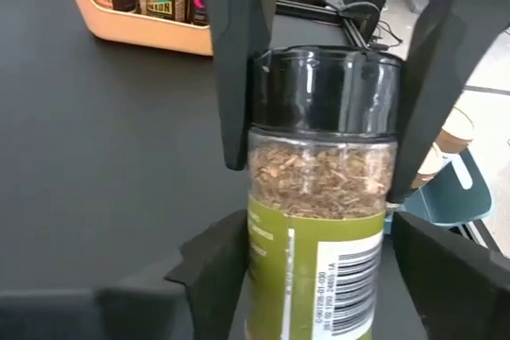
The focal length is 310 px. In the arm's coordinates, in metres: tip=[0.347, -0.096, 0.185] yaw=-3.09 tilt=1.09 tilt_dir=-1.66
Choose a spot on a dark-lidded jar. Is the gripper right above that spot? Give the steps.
Dark-lidded jar: at (322, 143)
Spot straight below the gripper: (323, 222)
Error right in the picture ≈ -0.014 m
Error up in the picture ≈ -0.004 m
Picture right, in the arm's axes = (cos(yaw), sin(yaw)) = (cos(-3.09), sin(-3.09)) = (-0.999, -0.052)
Picture up, in the arm's axes = (-sin(yaw), cos(yaw)) = (0.052, -0.999)
Move = error right × picture right + error up × picture up = -0.014 × (-0.999, -0.052) + (-0.004) × (0.052, -0.999) = (0.014, 0.005) m
New position = tip + move = (0.347, -0.096) + (0.014, 0.005) = (0.361, -0.091) m
Distance to move = √(0.014² + 0.005²) = 0.015 m
Lined up (within 0.02 m)? 0.015 < 0.02, so yes
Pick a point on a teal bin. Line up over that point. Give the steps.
Teal bin: at (452, 202)
Spot straight below the gripper: (323, 222)
Error right in the picture ≈ 0.218 m
Error up in the picture ≈ 0.146 m
Picture right, in the arm's axes = (cos(yaw), sin(yaw)) = (cos(-3.09), sin(-3.09)) = (-0.999, -0.052)
Picture up, in the arm's axes = (-sin(yaw), cos(yaw)) = (0.052, -0.999)
Move = error right × picture right + error up × picture up = 0.218 × (-0.999, -0.052) + 0.146 × (0.052, -0.999) = (-0.210, -0.157) m
New position = tip + move = (0.347, -0.096) + (-0.210, -0.157) = (0.137, -0.253) m
Distance to move = √((-0.210)² + (-0.157)²) = 0.262 m
Lined up before moving (within 0.02 m)? 0.262 ≥ 0.02, so no
